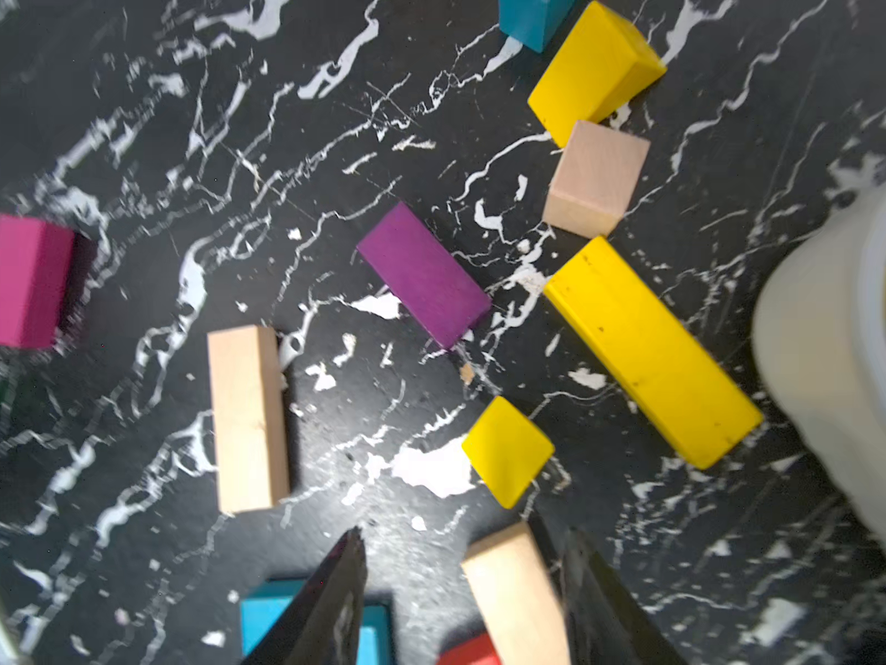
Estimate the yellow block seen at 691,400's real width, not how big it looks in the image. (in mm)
31 mm
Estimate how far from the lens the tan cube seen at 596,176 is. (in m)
0.137 m
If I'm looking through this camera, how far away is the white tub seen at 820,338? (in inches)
4.5 in
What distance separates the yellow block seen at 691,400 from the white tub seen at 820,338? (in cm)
4.2 cm
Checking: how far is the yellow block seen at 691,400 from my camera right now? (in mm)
141 mm
